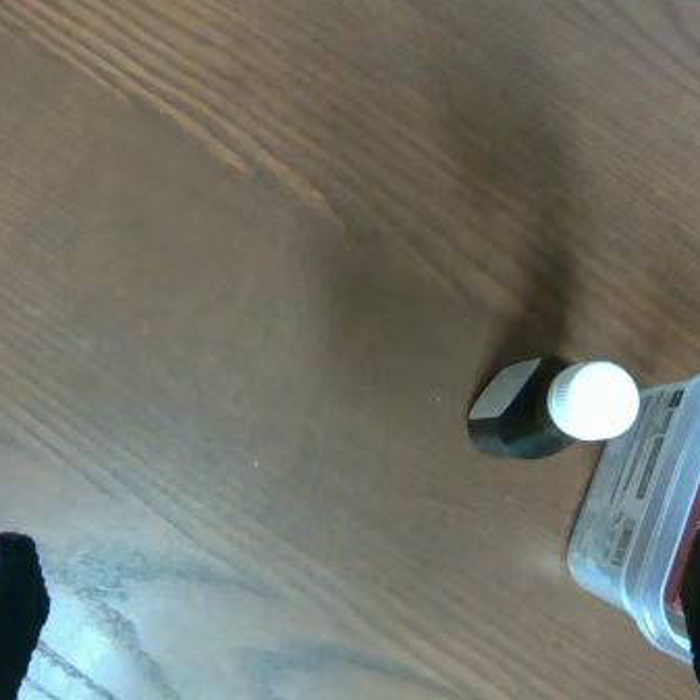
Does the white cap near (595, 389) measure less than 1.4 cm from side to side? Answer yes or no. No.
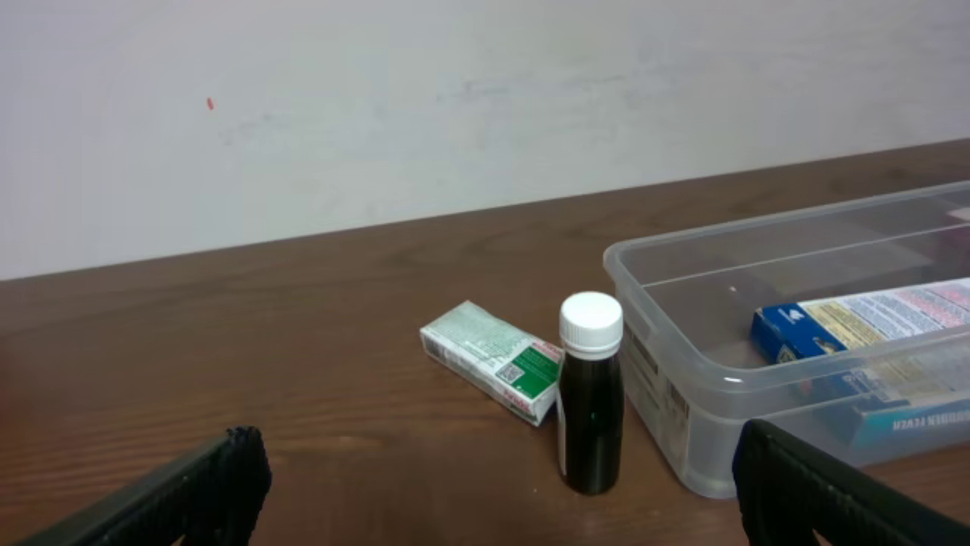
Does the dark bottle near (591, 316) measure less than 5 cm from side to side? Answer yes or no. Yes.
